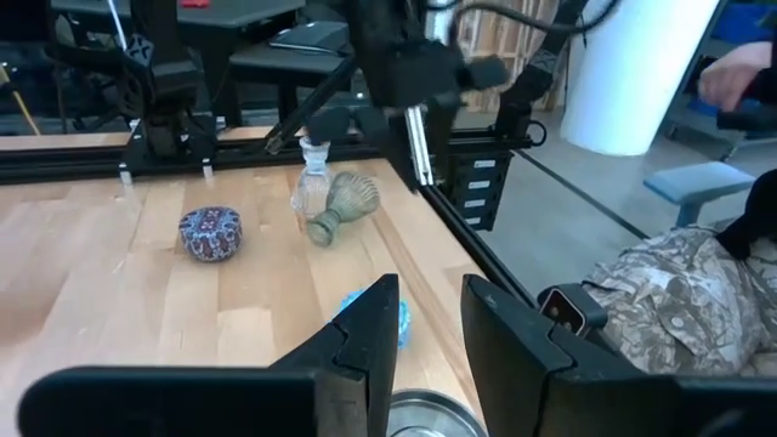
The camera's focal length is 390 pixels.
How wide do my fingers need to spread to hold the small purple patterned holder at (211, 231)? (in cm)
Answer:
~6.0 cm
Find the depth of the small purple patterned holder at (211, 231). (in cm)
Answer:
~41.4 cm
